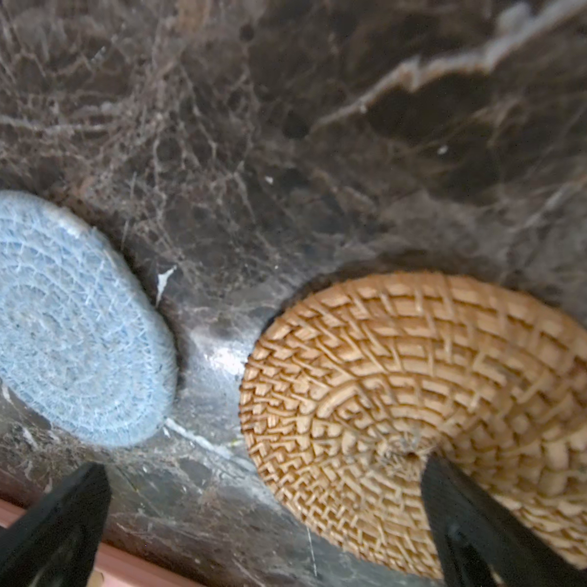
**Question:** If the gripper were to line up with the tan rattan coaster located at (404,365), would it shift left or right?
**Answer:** right

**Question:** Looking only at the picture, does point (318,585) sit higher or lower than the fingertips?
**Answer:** lower

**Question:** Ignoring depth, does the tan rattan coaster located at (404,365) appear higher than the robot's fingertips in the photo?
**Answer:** yes

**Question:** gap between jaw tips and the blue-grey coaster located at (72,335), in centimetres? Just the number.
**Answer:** 8.8

